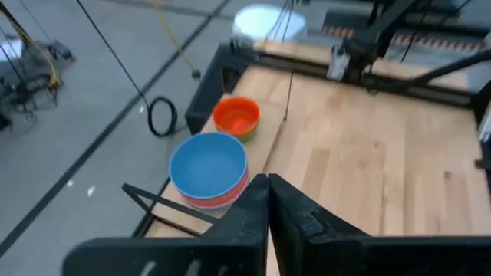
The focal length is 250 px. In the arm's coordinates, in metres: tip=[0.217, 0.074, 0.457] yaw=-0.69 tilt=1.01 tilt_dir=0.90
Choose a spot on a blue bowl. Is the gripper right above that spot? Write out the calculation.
Blue bowl: at (209, 159)
Spot straight below the gripper: below the image
Offset right in the image ≈ -0.107 m
Offset up in the image ≈ 0.246 m
Image right, in the arm's axes = (cos(yaw), sin(yaw)) = (cos(-0.69), sin(-0.69)) = (0.771, -0.637)
Image up, in the arm's axes = (-sin(yaw), cos(yaw)) = (0.637, 0.771)
Move = offset right × image right + offset up × image up = -0.107 × (0.771, -0.637) + 0.246 × (0.637, 0.771) = (0.074, 0.258) m
New position = tip + move = (0.217, 0.074) + (0.074, 0.258) = (0.291, 0.332) m
Length of the move = √(0.074² + 0.258²) = 0.268 m
Lined up (within 0.02 m)? 0.268 ≥ 0.02, so no
